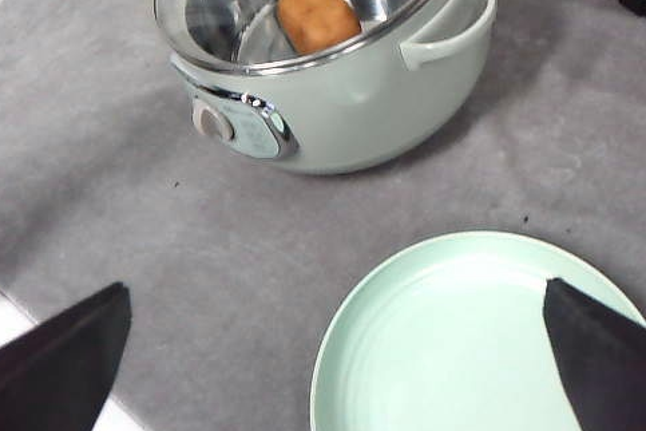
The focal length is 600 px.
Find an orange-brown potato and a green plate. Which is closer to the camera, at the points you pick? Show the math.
Orange-brown potato: pixel (316, 16), depth: about 46.3 cm
Green plate: pixel (435, 383), depth: about 36.7 cm
Compare the depths: 36.7 < 46.3
Closer: green plate
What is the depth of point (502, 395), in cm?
35.3
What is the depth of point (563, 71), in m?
0.482
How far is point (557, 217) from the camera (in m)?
0.413
